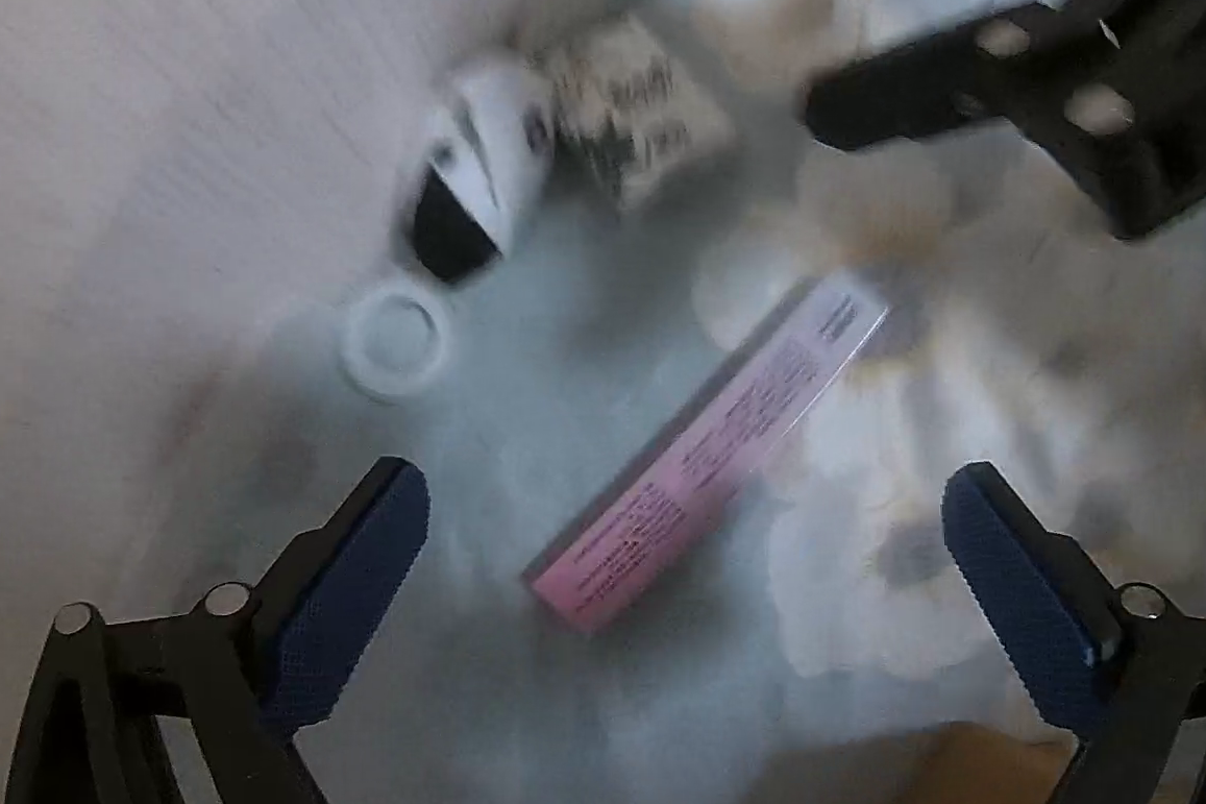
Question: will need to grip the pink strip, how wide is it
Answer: I'd say 3.5 centimeters.

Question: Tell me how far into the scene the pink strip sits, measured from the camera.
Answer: Roughly 26.1 centimeters.

